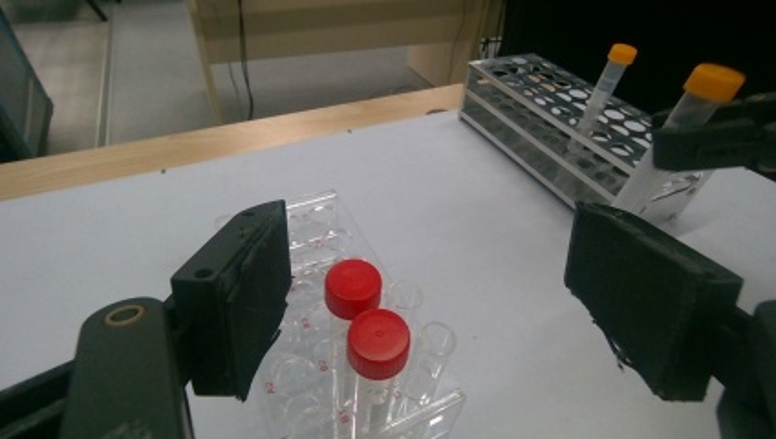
[request] Printed on a clear overhead transparency and flipped over, which side of the orange cap located at (623, 52) would the red cap located at (377, 333) show up on, left or right?
A) left B) right
[reply] B
[request] With x increasing rightward in the image, would sorting the list [the orange cap located at (623, 52), the red cap located at (377, 333)] by ascending x leave it unchanged?
A) yes B) no
[reply] B
[request] Suppose a depth-based mist overlay is applied to the picture. Which of the orange cap located at (623, 52) or the red cap located at (377, 333) would be hidden less by the mist?
A) the orange cap B) the red cap
[reply] B
[request] Subtracting the camera distance of the orange cap located at (623, 52) from that of the red cap located at (377, 333), is the result negative or positive?
A) negative B) positive
[reply] A
[request] If a horizontal line swept down the image from its top edge, which would it touch first, the red cap located at (377, 333) or the orange cap located at (623, 52)?
A) the red cap B) the orange cap
[reply] B
